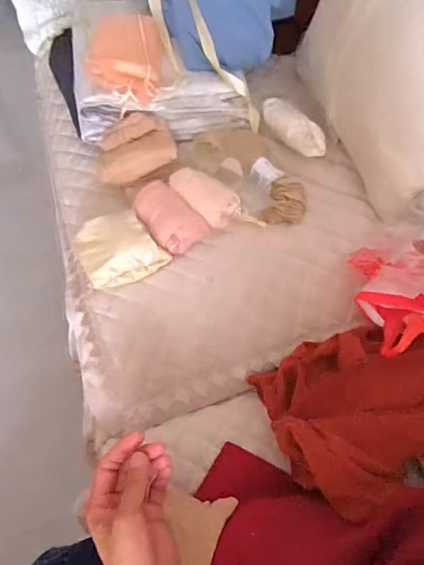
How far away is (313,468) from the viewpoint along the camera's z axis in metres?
0.45

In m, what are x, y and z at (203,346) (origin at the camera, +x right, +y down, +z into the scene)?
(-0.010, 0.089, 0.630)

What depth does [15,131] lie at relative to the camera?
236.1 centimetres

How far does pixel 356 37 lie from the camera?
67.1 centimetres

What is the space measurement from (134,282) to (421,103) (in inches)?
17.48

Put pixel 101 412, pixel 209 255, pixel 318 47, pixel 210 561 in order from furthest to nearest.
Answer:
pixel 318 47
pixel 209 255
pixel 101 412
pixel 210 561

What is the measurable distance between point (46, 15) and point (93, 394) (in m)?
0.84

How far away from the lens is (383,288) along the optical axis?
590 millimetres

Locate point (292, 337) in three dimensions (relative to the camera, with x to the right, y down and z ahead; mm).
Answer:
(115, 80, 639)

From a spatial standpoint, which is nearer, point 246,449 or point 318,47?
point 246,449

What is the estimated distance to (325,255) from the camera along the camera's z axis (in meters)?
0.66

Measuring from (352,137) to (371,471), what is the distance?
0.49 meters

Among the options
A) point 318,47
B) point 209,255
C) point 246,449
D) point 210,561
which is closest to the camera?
point 210,561

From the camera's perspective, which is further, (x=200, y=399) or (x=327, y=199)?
(x=327, y=199)

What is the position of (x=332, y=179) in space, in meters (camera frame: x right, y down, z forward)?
(0.202, -0.166, 0.772)

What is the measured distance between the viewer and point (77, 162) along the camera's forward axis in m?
0.83

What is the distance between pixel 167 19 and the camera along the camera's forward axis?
816mm

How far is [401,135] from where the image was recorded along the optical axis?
0.64 meters

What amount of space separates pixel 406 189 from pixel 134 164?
0.41 m

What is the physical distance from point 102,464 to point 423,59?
59.6cm

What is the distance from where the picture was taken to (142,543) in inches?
15.51

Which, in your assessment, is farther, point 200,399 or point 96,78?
point 96,78

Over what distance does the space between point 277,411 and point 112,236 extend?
1.102 feet
